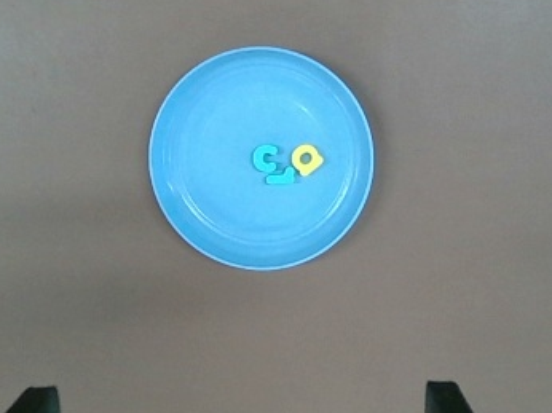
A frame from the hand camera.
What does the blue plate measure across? Approx. 19.7 cm.
